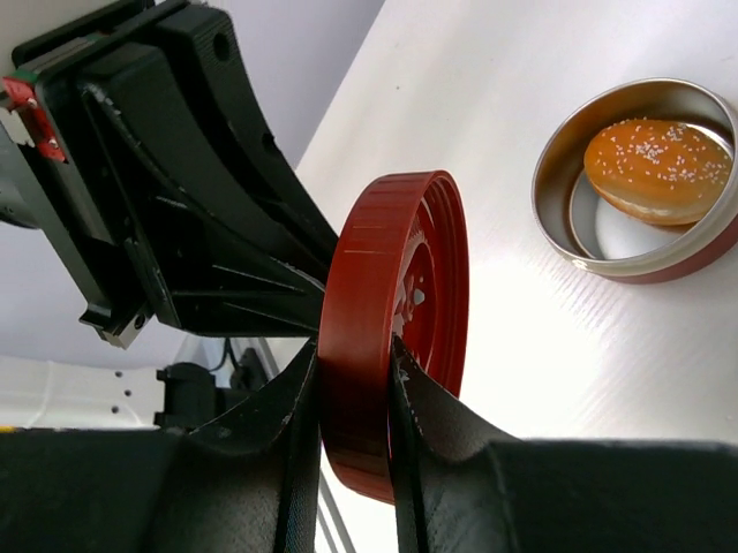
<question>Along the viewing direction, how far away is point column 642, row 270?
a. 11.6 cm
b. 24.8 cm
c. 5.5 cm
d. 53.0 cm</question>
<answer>b.</answer>
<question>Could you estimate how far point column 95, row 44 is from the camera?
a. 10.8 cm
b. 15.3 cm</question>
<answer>a.</answer>
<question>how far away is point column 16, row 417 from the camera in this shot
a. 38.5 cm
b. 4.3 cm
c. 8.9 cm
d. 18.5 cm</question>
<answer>a.</answer>
